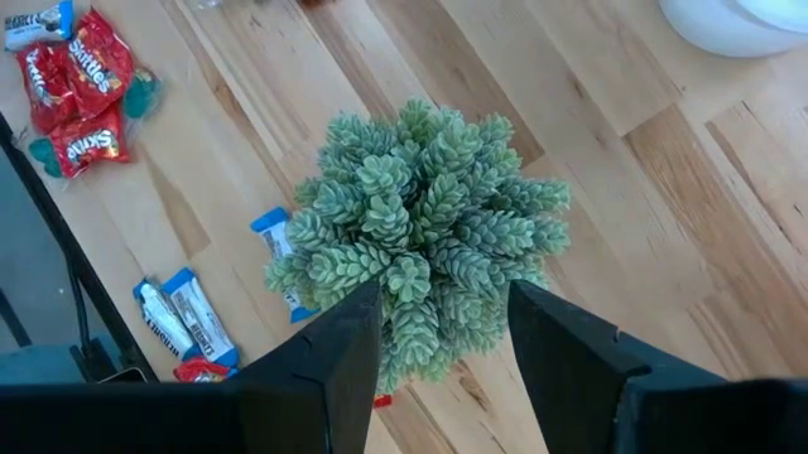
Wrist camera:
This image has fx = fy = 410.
The span of the red-wrapped candy at (52, 98) along its longest direction is 75 mm.
